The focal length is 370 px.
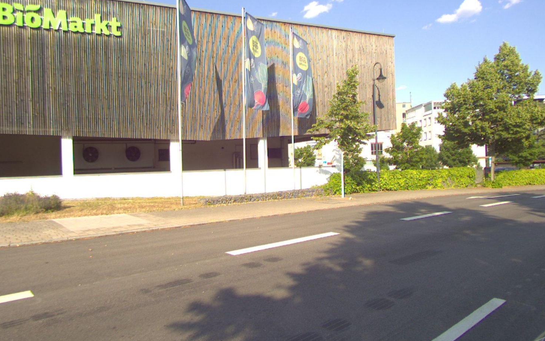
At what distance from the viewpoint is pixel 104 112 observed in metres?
15.4

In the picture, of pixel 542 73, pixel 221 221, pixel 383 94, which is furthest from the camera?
pixel 542 73

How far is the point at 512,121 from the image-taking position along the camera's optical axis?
2273cm

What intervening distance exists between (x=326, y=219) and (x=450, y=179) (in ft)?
55.4

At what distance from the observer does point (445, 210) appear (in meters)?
12.3

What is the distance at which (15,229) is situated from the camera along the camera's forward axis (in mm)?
7771

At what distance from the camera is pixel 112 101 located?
50.9ft

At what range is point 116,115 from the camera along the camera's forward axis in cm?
1559

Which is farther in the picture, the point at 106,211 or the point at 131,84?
the point at 131,84

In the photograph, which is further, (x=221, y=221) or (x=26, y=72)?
(x=26, y=72)

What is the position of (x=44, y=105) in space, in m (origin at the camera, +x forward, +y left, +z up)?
(14.38, 9.33, 2.57)

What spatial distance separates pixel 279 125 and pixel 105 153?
1007 centimetres

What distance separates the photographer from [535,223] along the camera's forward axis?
9.80m

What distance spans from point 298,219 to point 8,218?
25.4 feet

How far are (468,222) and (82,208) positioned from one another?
11358 mm

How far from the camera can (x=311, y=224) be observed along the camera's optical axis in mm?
9328

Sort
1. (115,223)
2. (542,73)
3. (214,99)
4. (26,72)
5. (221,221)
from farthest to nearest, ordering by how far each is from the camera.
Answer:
(542,73)
(214,99)
(26,72)
(221,221)
(115,223)

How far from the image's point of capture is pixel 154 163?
21719 mm

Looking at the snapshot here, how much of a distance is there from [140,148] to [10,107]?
796 centimetres

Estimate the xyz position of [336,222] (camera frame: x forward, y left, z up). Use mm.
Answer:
(9660, -1628, -1283)

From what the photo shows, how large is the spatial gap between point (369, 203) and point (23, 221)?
11.3 m

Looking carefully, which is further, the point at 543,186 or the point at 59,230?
the point at 543,186

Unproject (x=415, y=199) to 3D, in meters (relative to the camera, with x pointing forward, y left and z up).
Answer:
(15.84, -5.89, -1.17)
